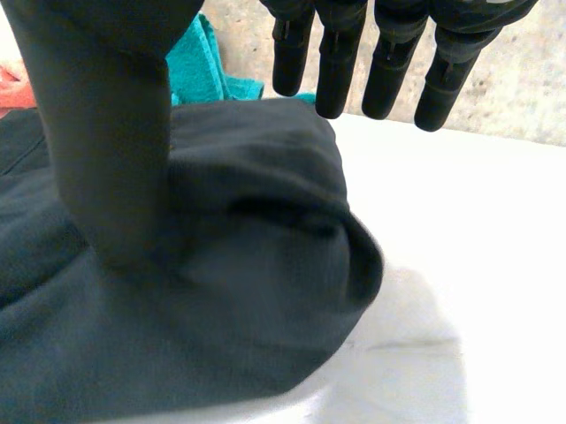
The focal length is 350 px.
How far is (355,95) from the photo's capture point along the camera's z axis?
64.6cm
